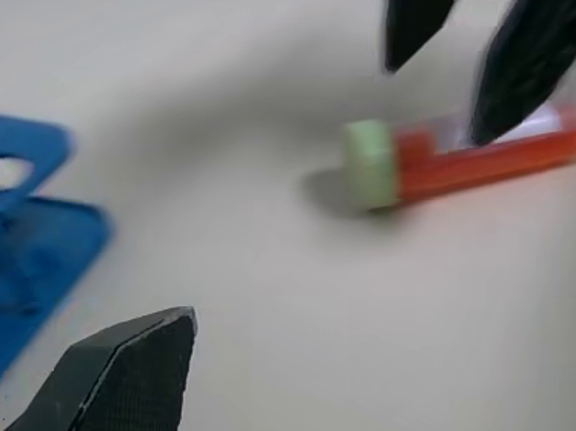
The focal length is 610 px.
(1) Depth to pixel (33,148), please.
Options: 12.7 cm | 37.3 cm | 21.8 cm
Solution: 21.8 cm
(2) What's the z-distance of pixel (137,227) from the camera?
Options: 14.4 cm | 24.0 cm
Solution: 24.0 cm
(3) For pixel (162,367) and pixel (498,54), whose distance to the camera is larger?
Options: pixel (162,367) | pixel (498,54)
Solution: pixel (498,54)
(4) What's the distance to pixel (310,262) from the camera position?
Options: 21.7 cm | 45.0 cm
Solution: 21.7 cm
(5) Please tell me whether pixel (179,402) or pixel (120,242) is farther from the camera.
Options: pixel (179,402) | pixel (120,242)
Solution: pixel (120,242)
(6) How distant is pixel (137,227) from pixel (162,367)?
Options: 71.5 cm | 15.8 cm | 33.7 cm
Solution: 15.8 cm
(7) Give me the direct distance from pixel (179,402) to pixel (33,148).
Options: 15.1 cm | 8.4 cm | 4.7 cm
Solution: 15.1 cm
